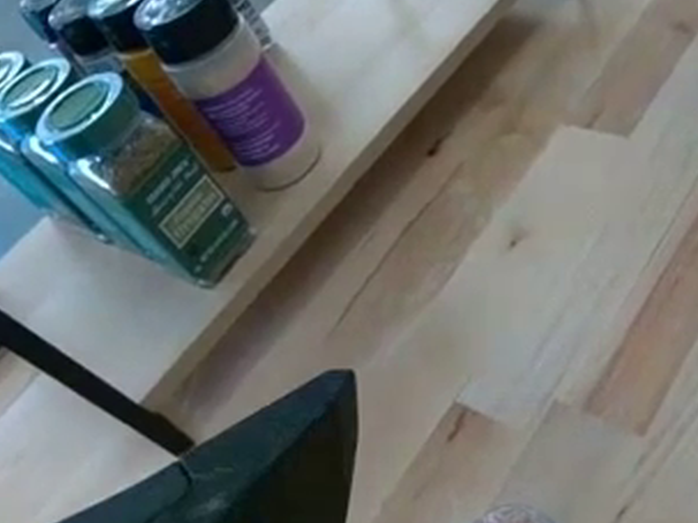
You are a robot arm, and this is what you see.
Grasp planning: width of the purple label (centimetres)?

4.0

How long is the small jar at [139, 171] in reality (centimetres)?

11.1

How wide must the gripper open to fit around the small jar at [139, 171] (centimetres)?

4.5

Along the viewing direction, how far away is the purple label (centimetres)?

38.6

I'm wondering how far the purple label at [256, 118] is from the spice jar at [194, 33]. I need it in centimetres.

5.3

